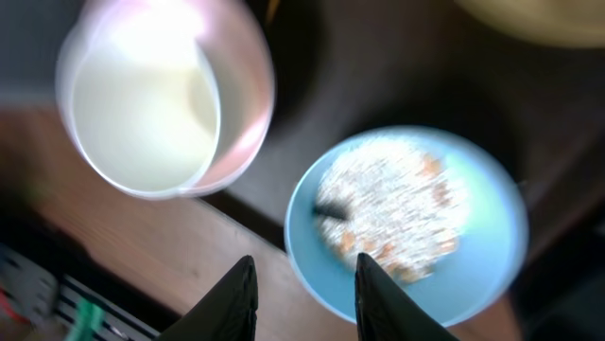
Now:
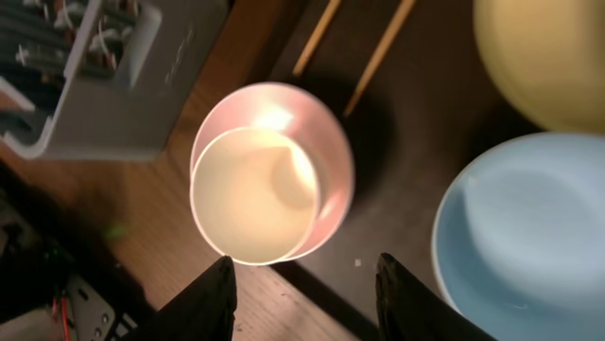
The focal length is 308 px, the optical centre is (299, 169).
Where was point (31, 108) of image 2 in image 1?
out of view
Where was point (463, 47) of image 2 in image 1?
out of view
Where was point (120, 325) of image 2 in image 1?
[65, 288]
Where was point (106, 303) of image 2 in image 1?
[40, 267]
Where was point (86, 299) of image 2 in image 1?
[17, 267]
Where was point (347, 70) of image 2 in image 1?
out of view
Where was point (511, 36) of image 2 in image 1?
out of view
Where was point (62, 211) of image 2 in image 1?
out of view
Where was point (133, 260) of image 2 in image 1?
[66, 218]
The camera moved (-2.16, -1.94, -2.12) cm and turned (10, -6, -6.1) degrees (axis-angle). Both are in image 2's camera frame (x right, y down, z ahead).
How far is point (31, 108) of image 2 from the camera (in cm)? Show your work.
In image 1: out of view, so can't triangulate
Depth by eye ≈ 25.4 cm
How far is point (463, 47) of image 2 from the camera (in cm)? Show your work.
In image 1: out of view, so can't triangulate
Depth by eye ≈ 20.3 cm
